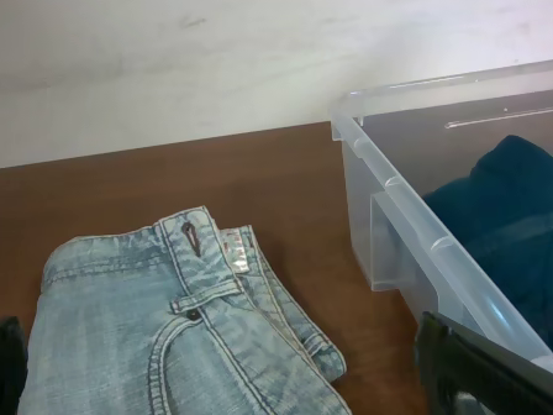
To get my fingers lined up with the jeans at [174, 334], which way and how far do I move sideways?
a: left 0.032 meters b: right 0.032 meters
a
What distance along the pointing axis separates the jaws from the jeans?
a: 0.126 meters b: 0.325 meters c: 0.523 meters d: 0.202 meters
a
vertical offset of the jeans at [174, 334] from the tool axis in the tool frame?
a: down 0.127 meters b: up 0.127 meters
a
